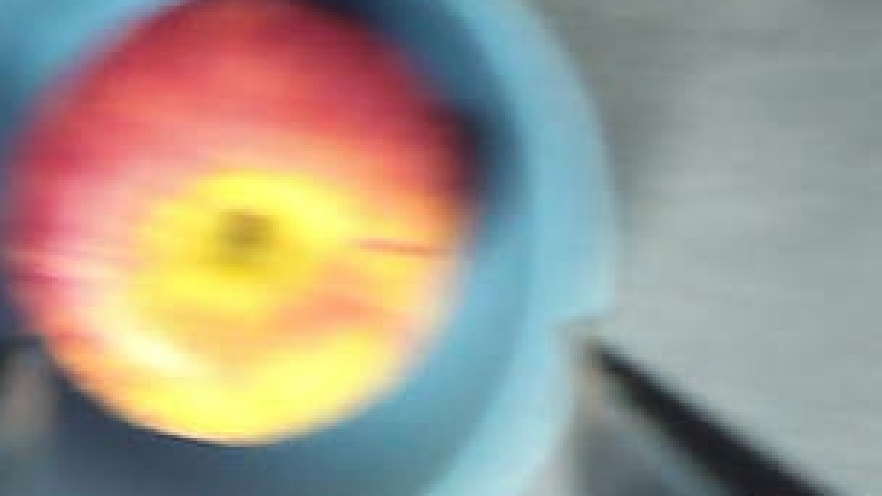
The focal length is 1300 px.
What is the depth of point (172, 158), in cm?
19.7
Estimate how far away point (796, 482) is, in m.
0.101
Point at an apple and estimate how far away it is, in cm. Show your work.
Pixel: (236, 210)
Opposite edges: (59, 366), (422, 81)
Size in pixels = sqrt((422 - 59)^2 + (366 - 81)^2) = 462 px
Physical size ≈ 7.3 cm
Distance = focal length * physical size / size in pixels = 1300 * 7.3 / 462 = 20.5 cm
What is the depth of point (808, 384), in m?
0.266
